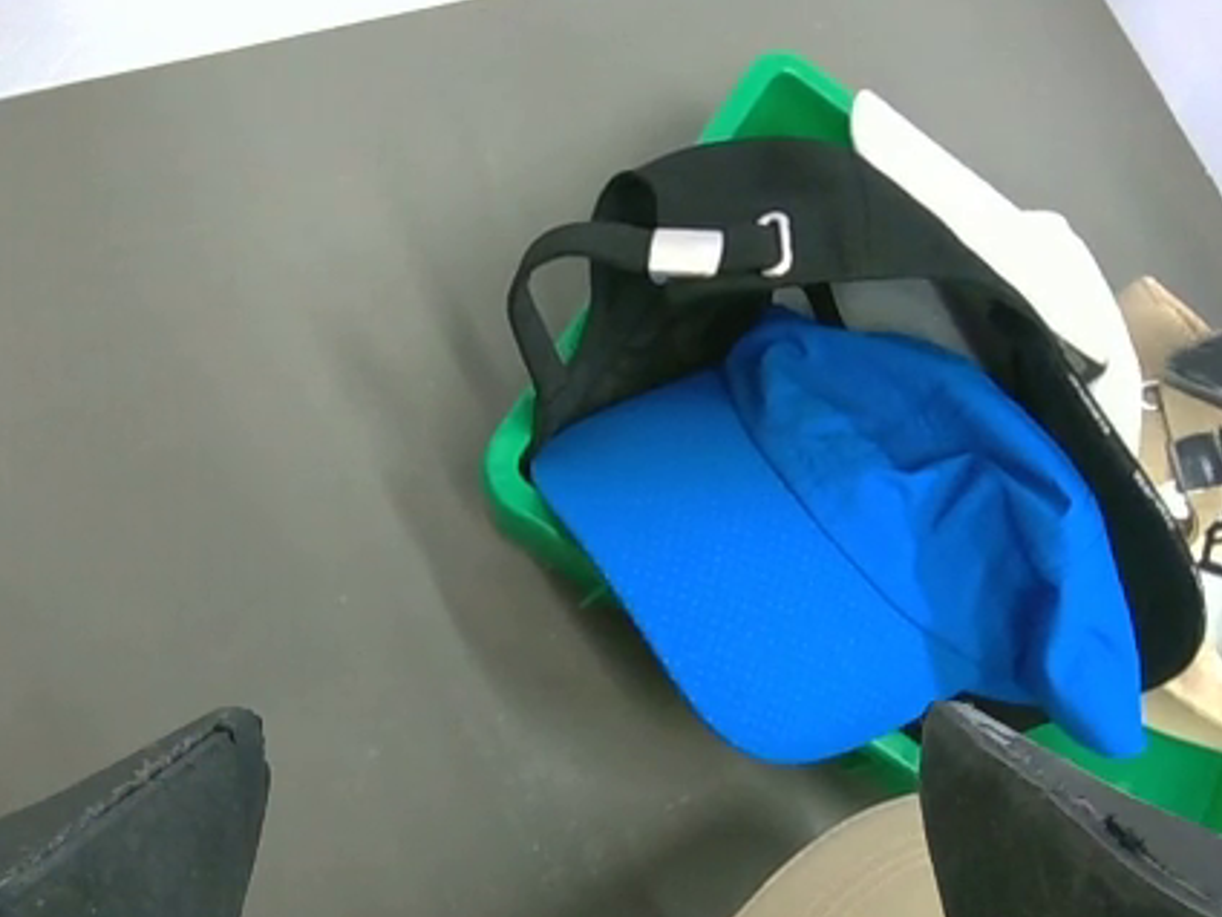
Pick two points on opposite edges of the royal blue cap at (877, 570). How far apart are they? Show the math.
Physical size: about 14.4 cm
Edges: (693, 702), (1055, 444)
Size in the image = sqrt((1055 - 693)^2 + (702 - 444)^2) = 445 px
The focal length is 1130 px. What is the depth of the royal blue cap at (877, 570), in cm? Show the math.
Distance = focal length * physical size / size in the image = 1130 * 14.4 / 445 = 36.6 cm
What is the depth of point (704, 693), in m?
0.362
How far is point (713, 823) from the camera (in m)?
0.445
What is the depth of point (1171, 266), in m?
0.599
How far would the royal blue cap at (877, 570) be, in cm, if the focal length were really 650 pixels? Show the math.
Distance = focal length * physical size / size in the image = 650 * 14.4 / 445 = 21.0 cm
